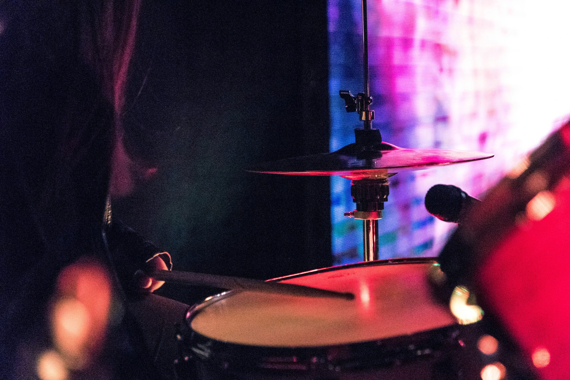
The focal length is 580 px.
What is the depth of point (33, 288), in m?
0.751
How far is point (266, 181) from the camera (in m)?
1.308
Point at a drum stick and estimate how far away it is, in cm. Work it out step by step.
Pixel: (244, 285)
Endpoints: (150, 273), (354, 297)
Size in pixels = sqrt((354 - 150)^2 + (297 - 273)^2) = 205 px
Actual size ≈ 25.0 cm
Depth = focal length * actual size / size in pixels = 580 * 25.0 / 205 = 70.7 cm
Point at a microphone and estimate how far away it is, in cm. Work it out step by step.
Pixel: (448, 203)
Endpoints: (425, 199), (480, 202)
Size in pixels = sqrt((480 - 425)^2 + (202 - 199)^2) = 55 px
Actual size ≈ 8.3 cm
Depth = focal length * actual size / size in pixels = 580 * 8.3 / 55 = 87.5 cm
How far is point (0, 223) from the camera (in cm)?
74.7
